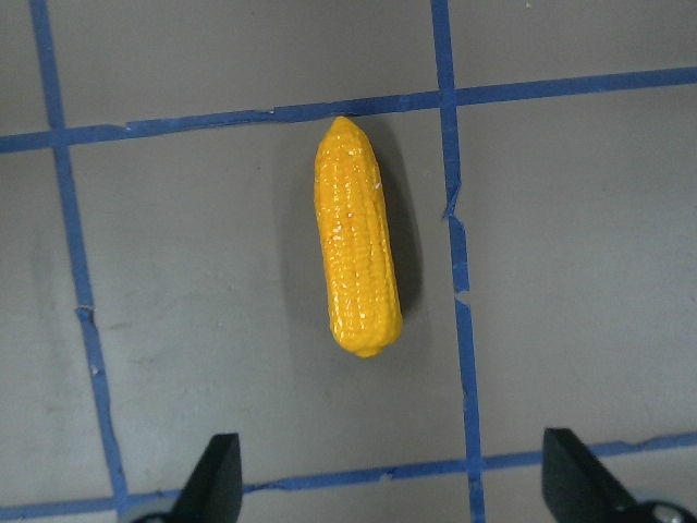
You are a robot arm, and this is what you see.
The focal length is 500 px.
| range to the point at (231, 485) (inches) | 5.3 |
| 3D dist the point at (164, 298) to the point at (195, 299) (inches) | 0.8 |
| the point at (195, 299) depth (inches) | 12.5 |
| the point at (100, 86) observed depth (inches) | 11.7 |
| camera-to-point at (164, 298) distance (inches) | 12.5 |
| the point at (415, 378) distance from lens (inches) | 12.9 |
